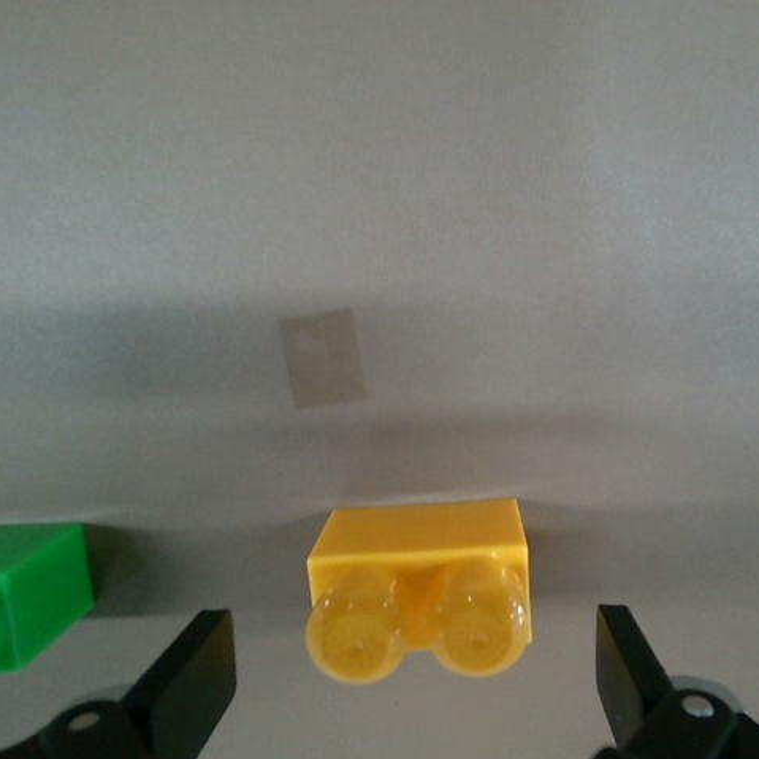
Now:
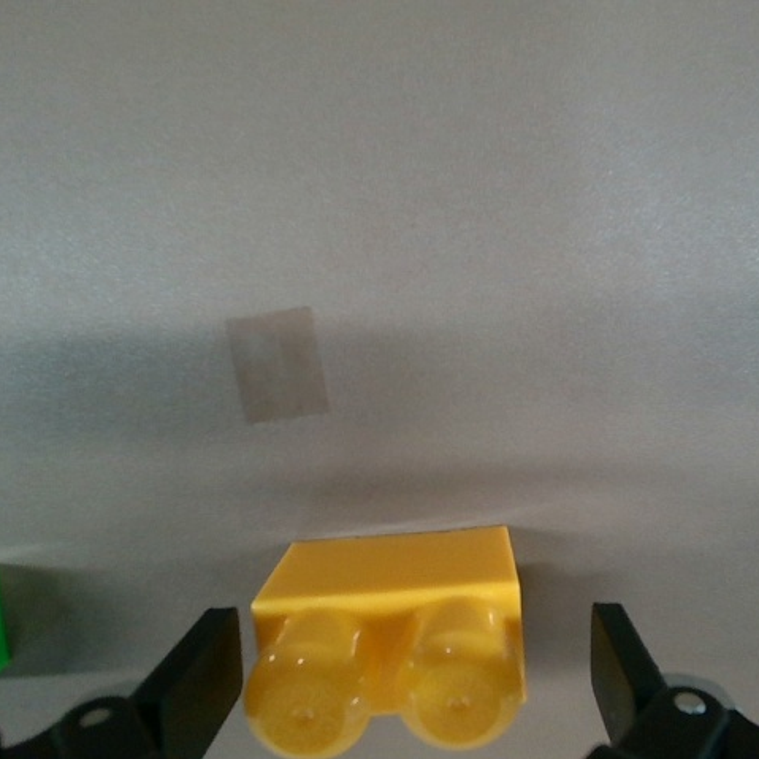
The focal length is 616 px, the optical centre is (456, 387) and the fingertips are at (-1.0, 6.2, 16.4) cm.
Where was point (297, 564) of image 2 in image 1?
[340, 528]
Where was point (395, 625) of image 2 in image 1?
[425, 577]
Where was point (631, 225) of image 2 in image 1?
[630, 218]
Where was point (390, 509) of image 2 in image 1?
[417, 482]
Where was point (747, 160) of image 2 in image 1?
[740, 157]
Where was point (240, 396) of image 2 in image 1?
[290, 385]
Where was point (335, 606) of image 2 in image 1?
[375, 562]
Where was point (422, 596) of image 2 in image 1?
[446, 555]
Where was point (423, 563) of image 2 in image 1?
[446, 528]
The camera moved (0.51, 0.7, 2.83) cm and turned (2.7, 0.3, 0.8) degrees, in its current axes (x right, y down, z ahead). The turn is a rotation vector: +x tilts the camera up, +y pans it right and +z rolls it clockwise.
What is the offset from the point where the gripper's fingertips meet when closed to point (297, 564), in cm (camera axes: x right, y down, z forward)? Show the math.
In image 1: (340, 528)
Lens distortion: small
Without the rotation = (340, 528) rotated by (-2.7, -0.3, -0.8) degrees = (337, 561)
Disparity in x = 337 - 297 = 40 px
Pixels from centre = 337 - 456 = -119 px
Depth = (focal length * move right - pixels from centre * move ahead) / disparity = (616 * 0.51 - (-119) * 2.83) / 40 = (314.16 - (-336.77)) / 40 = 650.93 / 40 = 16.3 cm
Right of the camera = (x - centre x) * depth / focal length = (297 - 456) * 16.3 / 616 = -4.2 cm
Down from the camera = (y - centre y) * depth / focal length = (564 - 387) * 16.3 / 616 = 4.7 cm
From the fingertips = (right, down, depth) - fingertips = (-4.2, 4.7, 16.3) - (-1.0, 6.2, 16.4) = (-3.2, -1.5, -0.1) cm
Would closing now pinch that exact spot? maybe
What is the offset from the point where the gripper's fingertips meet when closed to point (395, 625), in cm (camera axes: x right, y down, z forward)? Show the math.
In image 1: (425, 577)
Lens distortion: small
Without the rotation = (425, 577) rotated by (-2.7, -0.3, -0.8) degrees = (424, 610)
Disparity in x = 424 - 395 = 29 px
Pixels from centre = 424 - 456 = -32 px
Depth = (focal length * move right - pixels from centre * move ahead) / disparity = (616 * 0.51 - (-32) * 2.83) / 29 = (314.16 - (-90.56)) / 29 = 404.72 / 29 = 14.0 cm
Right of the camera = (x - centre x) * depth / focal length = (395 - 456) * 14.0 / 616 = -1.4 cm
Down from the camera = (y - centre y) * depth / focal length = (625 - 387) * 14.0 / 616 = 5.4 cm
From the fingertips = (right, down, depth) - fingertips = (-1.4, 5.4, 14.0) - (-1.0, 6.2, 16.4) = (-0.4, -0.8, -2.4) cm
Would closing now pinch that exact spot? yes
